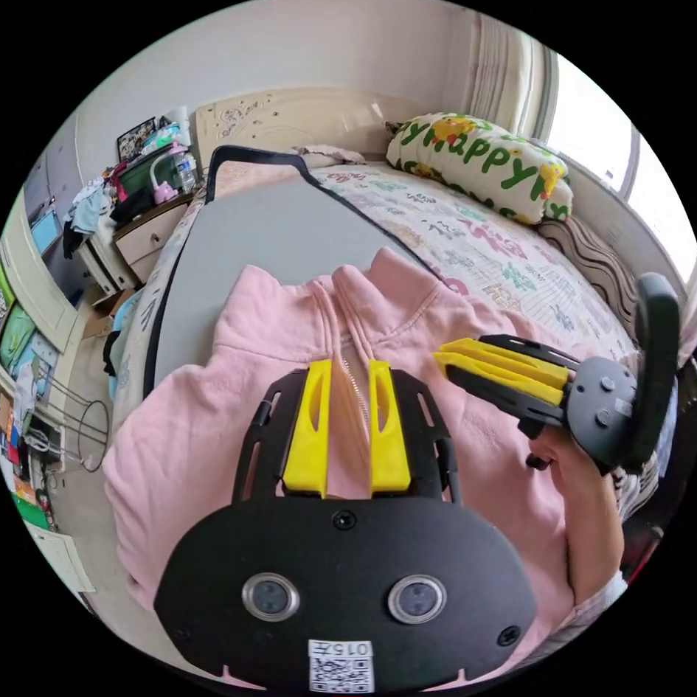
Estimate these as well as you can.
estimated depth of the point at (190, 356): 24.0 centimetres
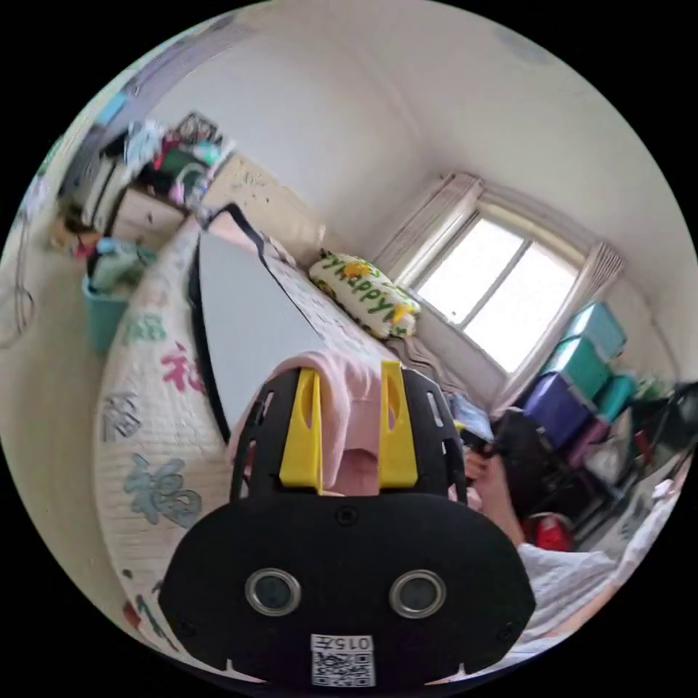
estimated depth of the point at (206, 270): 54.2 centimetres
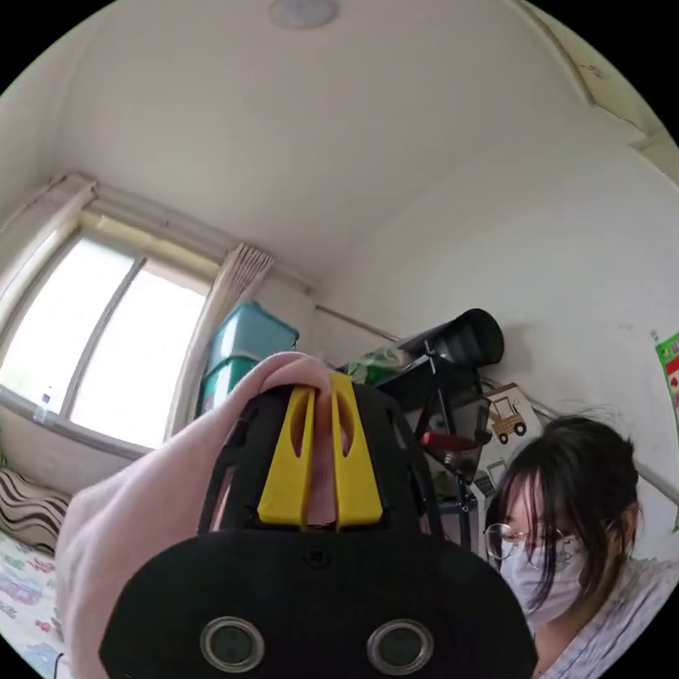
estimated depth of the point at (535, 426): 70.9 centimetres
